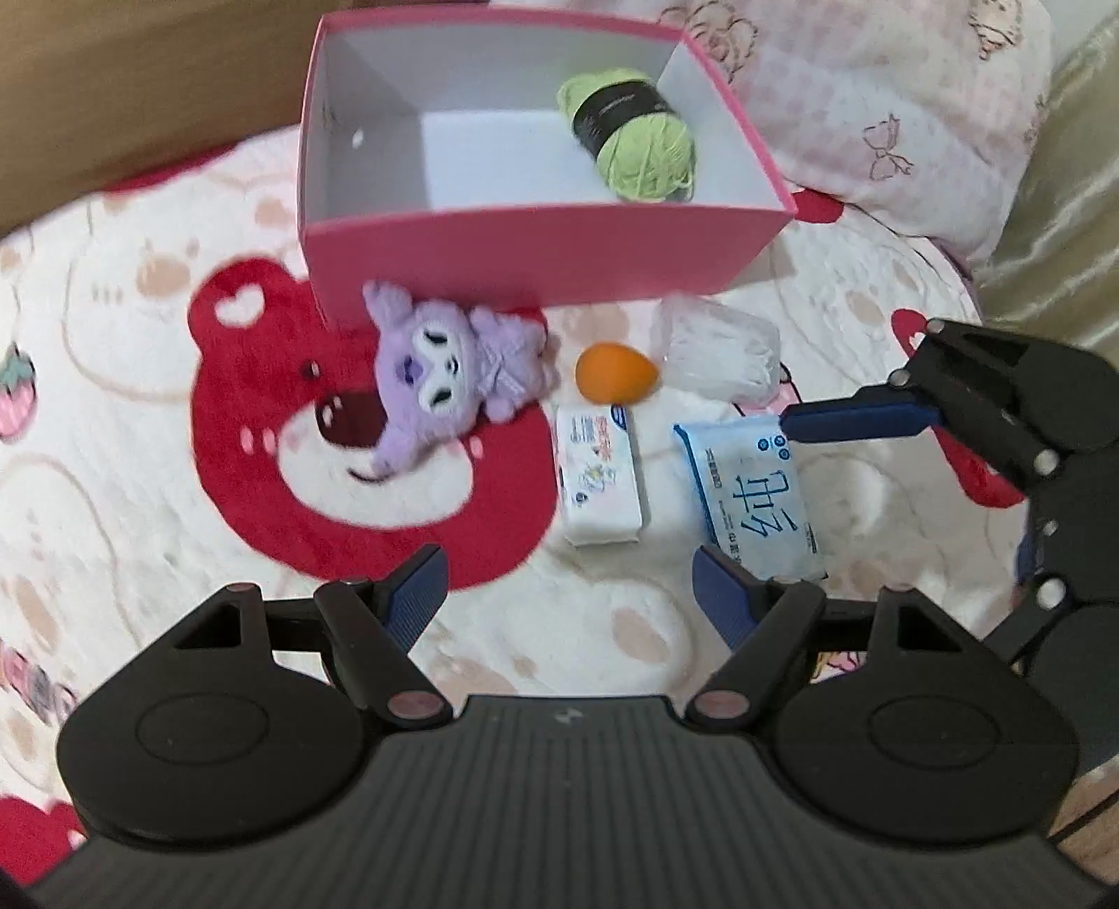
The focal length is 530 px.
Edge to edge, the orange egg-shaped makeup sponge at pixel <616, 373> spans 4 centimetres.
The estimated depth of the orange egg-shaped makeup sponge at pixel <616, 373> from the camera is 31 centimetres.
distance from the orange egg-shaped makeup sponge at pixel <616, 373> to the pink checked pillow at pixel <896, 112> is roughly 41 centimetres
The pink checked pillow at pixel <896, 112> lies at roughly 36 centimetres from the camera.
